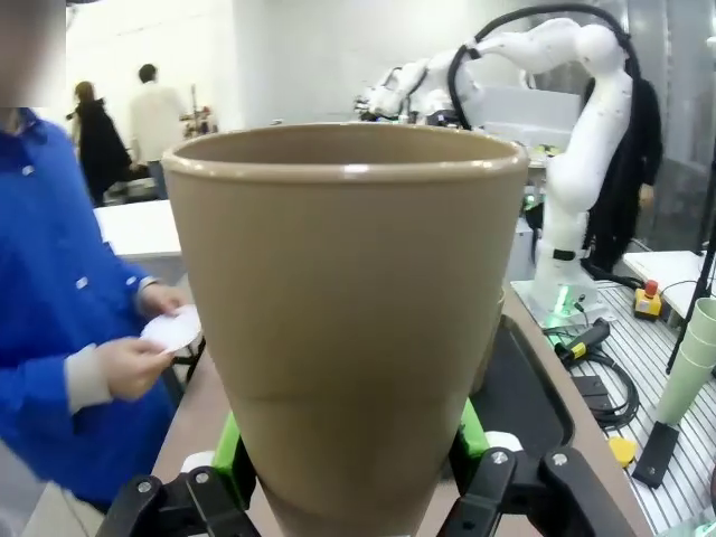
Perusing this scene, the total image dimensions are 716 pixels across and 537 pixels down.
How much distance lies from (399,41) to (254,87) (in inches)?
68.19

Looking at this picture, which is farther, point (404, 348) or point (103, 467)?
point (103, 467)

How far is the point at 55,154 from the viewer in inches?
18.63

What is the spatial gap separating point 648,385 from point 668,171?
292.8 cm

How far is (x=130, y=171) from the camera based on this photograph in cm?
337.8

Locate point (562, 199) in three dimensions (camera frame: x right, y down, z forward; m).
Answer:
(0.464, -0.168, 0.828)

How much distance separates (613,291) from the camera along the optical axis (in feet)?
3.436

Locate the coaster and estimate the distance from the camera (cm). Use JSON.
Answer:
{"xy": [172, 331], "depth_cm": 53.9}

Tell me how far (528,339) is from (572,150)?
446 millimetres

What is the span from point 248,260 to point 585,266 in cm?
107.6

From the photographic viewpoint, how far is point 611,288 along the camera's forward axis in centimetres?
106.3

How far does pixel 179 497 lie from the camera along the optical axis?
0.287ft

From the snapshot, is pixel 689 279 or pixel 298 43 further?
pixel 298 43

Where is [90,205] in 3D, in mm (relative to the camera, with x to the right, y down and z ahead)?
(-436, -112, 556)

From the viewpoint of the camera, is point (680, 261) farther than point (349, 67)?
No

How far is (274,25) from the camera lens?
3.932m

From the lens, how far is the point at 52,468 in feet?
1.420

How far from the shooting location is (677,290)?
0.892 meters
